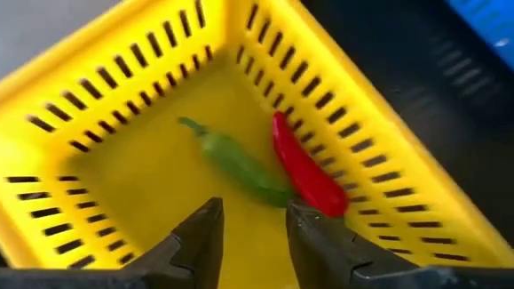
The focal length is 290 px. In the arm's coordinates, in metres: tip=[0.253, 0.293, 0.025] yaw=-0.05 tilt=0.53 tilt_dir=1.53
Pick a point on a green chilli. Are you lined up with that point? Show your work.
Green chilli: at (239, 166)
Going straight down, the gripper lands at: (253, 212)
Gap right in the picture: about -0.007 m
Gap up in the picture: about 0.021 m
Picture right, in the arm's axes = (cos(yaw), sin(yaw)) = (cos(-0.05), sin(-0.05)) = (0.999, -0.050)
Picture up, in the arm's axes = (-sin(yaw), cos(yaw)) = (0.050, 0.999)
Move = gap right * picture right + gap up * picture up = -0.007 * (0.999, -0.050) + 0.021 * (0.050, 0.999) = (-0.006, 0.021) m
New position = tip + move = (0.253, 0.293) + (-0.006, 0.021) = (0.247, 0.314) m
Length of the move = sqrt((-0.006)^2 + 0.021^2) = 0.022 m
Lined up (within 0.02 m)? 0.022 >= 0.02, so no
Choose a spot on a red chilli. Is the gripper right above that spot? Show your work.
Red chilli: at (306, 173)
Going straight down, the gripper lands at: (253, 212)
Gap right in the picture: about 0.023 m
Gap up in the picture: about 0.017 m
Picture right, in the arm's axes = (cos(yaw), sin(yaw)) = (cos(-0.05), sin(-0.05)) = (0.999, -0.050)
Picture up, in the arm's axes = (-sin(yaw), cos(yaw)) = (0.050, 0.999)
Move = gap right * picture right + gap up * picture up = 0.023 * (0.999, -0.050) + 0.017 * (0.050, 0.999) = (0.024, 0.016) m
New position = tip + move = (0.253, 0.293) + (0.024, 0.016) = (0.277, 0.309) m
Length of the move = sqrt(0.024^2 + 0.016^2) = 0.029 m
Lined up (within 0.02 m)? 0.029 >= 0.02, so no
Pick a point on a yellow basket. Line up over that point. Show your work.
Yellow basket: at (123, 133)
Going straight down, the gripper lands at: (253, 212)
Gap right in the picture: about -0.062 m
Gap up in the picture: about 0.038 m
Picture right, in the arm's axes = (cos(yaw), sin(yaw)) = (cos(-0.05), sin(-0.05)) = (0.999, -0.050)
Picture up, in the arm's axes = (-sin(yaw), cos(yaw)) = (0.050, 0.999)
Move = gap right * picture right + gap up * picture up = -0.062 * (0.999, -0.050) + 0.038 * (0.050, 0.999) = (-0.060, 0.041) m
New position = tip + move = (0.253, 0.293) + (-0.060, 0.041) = (0.193, 0.334) m
Length of the move = sqrt((-0.060)^2 + 0.041^2) = 0.073 m
Lined up already (within 0.02 m)? 0.073 >= 0.02, so no
